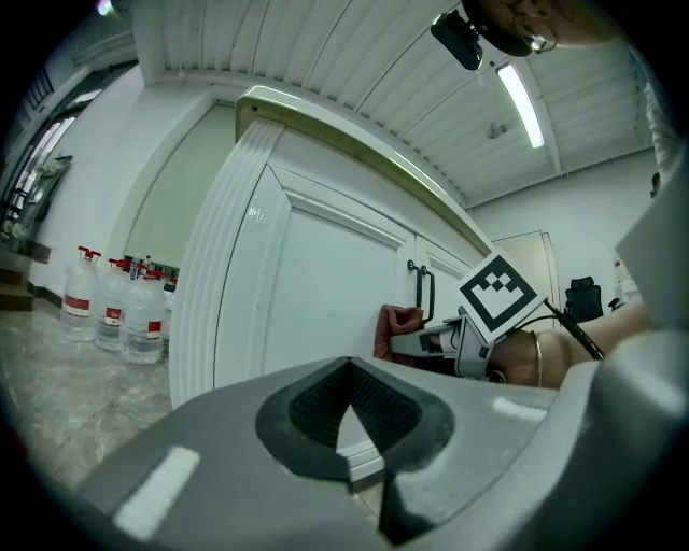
> Find the distance between the spot at pixel x=202, y=302 and the spot at pixel x=197, y=245. Give it in cm. Number only.
6.0
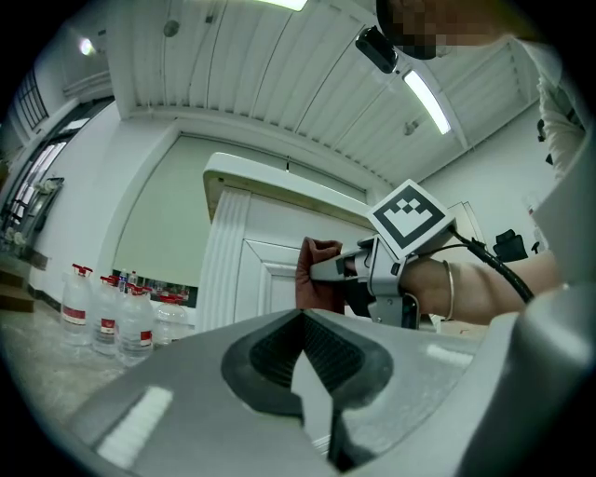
> Find the distance between the spot at pixel x=356, y=291 and the spot at pixel x=371, y=148. Give it in cm. Number only.
280.9
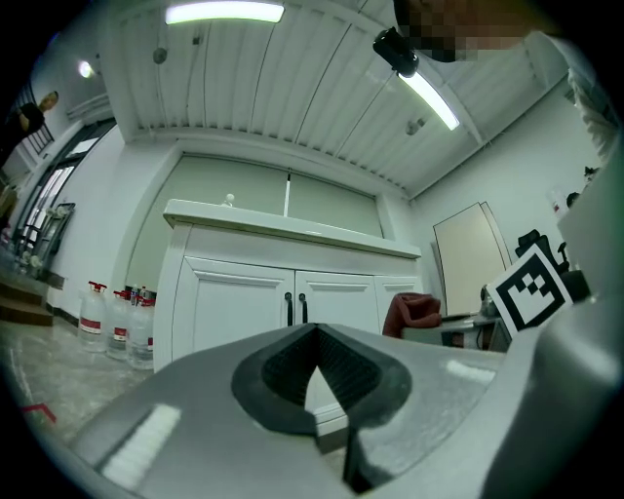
> Find the distance between the spot at pixel x=286, y=191 and the spot at pixel x=243, y=176. Give it in cm. Number only.
65.3
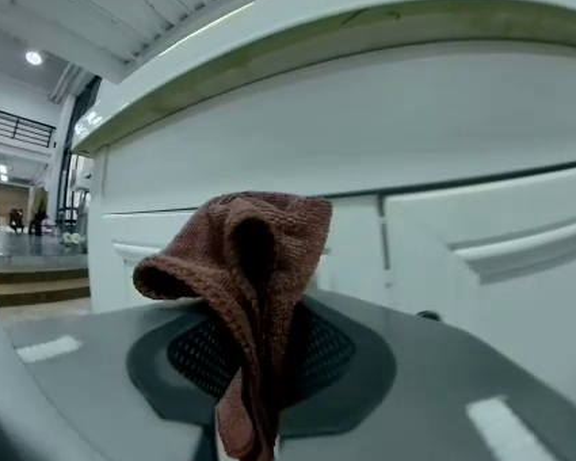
> Find the distance between the spot at pixel x=374, y=162 and the spot at pixel x=118, y=56. Give it in cm. Number only.
354.7
